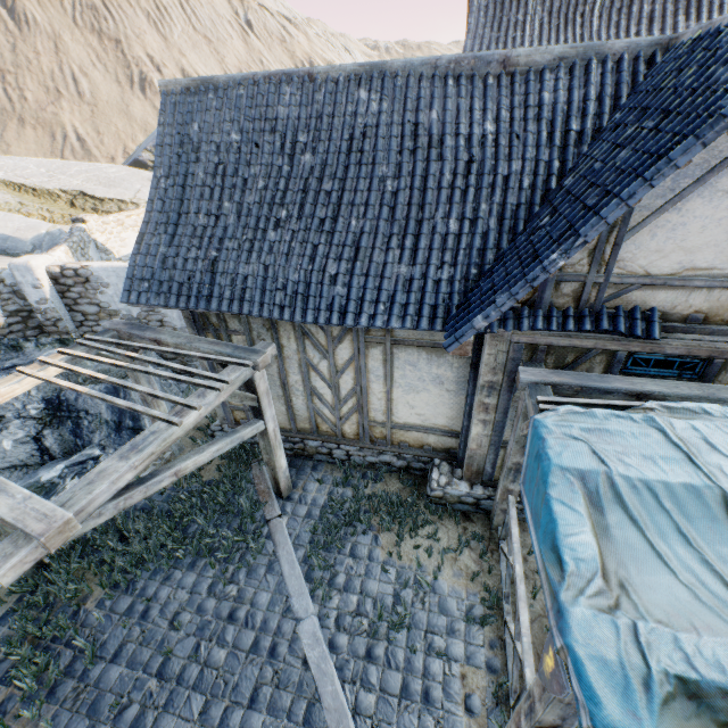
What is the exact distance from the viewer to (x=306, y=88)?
5.74 meters

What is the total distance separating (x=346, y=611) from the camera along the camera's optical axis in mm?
5129

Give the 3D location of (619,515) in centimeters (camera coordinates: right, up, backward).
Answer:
(203, -121, -290)

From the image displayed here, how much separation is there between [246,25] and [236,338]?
77007 millimetres

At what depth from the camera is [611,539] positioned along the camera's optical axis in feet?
9.10

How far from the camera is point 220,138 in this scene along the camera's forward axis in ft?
19.8

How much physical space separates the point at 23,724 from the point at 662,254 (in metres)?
9.15

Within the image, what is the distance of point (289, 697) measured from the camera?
4383mm

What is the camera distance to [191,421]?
4.25 meters

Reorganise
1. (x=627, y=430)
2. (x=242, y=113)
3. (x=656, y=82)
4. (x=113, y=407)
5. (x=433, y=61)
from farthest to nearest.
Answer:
(x=113, y=407)
(x=242, y=113)
(x=433, y=61)
(x=656, y=82)
(x=627, y=430)

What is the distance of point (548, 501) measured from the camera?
3012 mm

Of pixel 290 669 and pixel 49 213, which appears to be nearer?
pixel 290 669

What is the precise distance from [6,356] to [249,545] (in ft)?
23.2

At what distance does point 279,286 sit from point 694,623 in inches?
210

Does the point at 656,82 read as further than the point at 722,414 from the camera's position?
Yes

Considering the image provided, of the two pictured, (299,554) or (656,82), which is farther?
(299,554)

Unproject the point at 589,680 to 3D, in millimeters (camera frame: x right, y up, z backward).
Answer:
(1250, -1754, -2016)

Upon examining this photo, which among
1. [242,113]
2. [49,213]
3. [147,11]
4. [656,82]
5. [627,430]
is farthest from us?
[147,11]

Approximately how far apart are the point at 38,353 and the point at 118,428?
273 centimetres

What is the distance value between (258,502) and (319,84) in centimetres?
699

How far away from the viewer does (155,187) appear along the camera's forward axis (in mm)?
6176

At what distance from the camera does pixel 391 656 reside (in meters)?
4.67

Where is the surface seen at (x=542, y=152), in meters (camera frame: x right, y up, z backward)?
(2.40, 2.85, -4.91)
